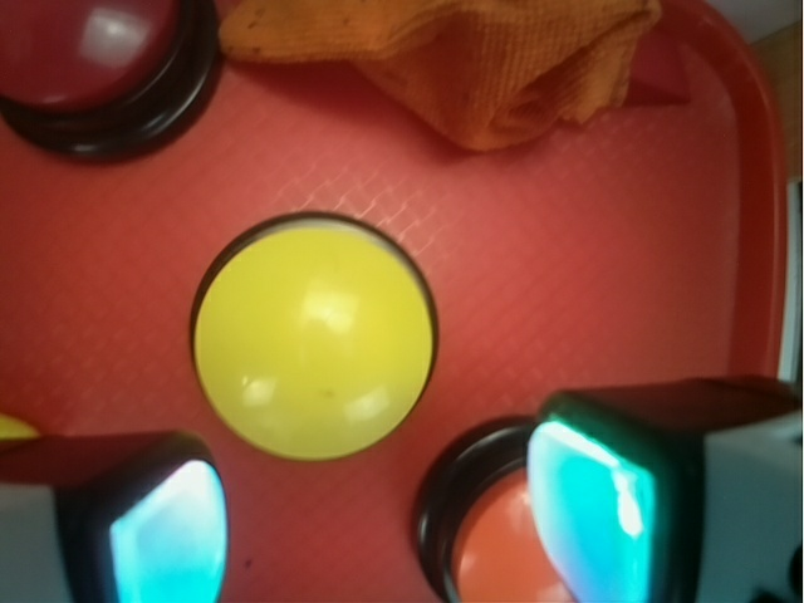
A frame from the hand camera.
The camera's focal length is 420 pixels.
1. Estimate the yellow button at (314, 329)'s real width, not how big it looks in the image. Give it in cm. A rough figure will do.
About 7 centimeters.
